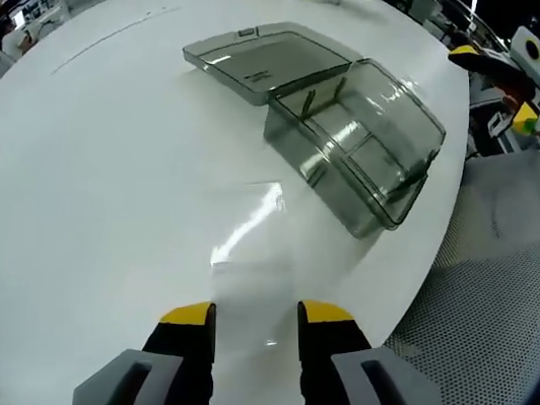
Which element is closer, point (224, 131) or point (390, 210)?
point (390, 210)

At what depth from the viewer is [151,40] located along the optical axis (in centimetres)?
20.7

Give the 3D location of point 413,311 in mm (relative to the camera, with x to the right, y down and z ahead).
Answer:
(137, 99, 148)

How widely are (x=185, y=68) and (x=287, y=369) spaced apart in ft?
0.946

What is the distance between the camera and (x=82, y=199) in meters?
0.121

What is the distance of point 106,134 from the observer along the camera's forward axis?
14.4cm

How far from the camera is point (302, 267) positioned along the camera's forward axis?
0.449ft

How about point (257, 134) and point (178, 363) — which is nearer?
point (178, 363)

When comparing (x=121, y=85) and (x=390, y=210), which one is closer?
(x=390, y=210)

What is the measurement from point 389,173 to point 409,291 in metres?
0.110

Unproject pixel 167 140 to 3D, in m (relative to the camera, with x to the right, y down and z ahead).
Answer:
(-0.080, -0.050, 0.152)

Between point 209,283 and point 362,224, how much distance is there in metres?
0.108

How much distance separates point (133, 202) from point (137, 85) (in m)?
0.138

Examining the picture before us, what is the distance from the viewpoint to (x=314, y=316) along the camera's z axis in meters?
0.090

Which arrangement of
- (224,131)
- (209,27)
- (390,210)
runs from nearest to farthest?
1. (390,210)
2. (224,131)
3. (209,27)

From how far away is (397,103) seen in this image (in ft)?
0.614

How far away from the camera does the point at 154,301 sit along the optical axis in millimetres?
111

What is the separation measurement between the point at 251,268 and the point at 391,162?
16.5 cm

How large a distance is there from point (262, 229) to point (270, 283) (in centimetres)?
3.6

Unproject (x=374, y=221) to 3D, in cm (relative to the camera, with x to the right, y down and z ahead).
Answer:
(6.6, 1.2, 12.4)

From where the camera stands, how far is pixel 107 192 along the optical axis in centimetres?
12.8

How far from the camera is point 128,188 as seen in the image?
133mm

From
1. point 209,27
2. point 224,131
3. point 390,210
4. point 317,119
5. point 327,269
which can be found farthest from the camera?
point 209,27
